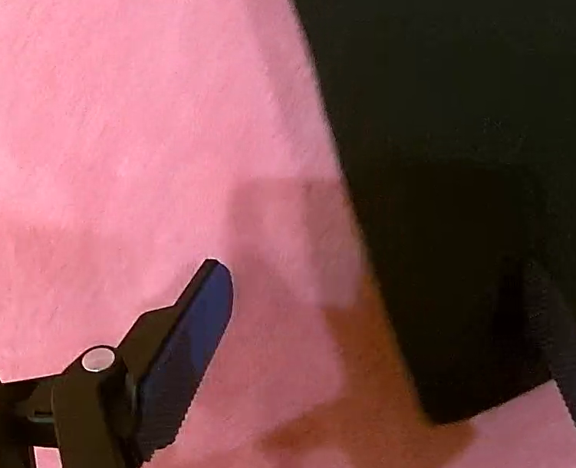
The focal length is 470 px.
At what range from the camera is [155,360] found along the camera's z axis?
86 millimetres

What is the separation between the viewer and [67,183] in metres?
0.158

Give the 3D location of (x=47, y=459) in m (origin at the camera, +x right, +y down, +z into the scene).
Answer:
(-0.084, 0.080, 0.135)

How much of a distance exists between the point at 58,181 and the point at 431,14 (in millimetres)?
154

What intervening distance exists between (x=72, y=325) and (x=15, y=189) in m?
0.054

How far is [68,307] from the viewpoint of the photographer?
149 millimetres

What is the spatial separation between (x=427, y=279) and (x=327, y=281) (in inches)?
1.29

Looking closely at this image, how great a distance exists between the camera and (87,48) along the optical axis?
0.547 feet

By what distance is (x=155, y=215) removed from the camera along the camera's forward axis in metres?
0.157

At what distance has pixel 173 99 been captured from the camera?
0.537 feet

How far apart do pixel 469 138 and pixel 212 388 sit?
0.387ft

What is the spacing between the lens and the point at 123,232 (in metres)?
0.156

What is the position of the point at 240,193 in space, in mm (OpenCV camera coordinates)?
(-16, -13, 160)

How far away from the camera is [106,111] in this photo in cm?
16.2
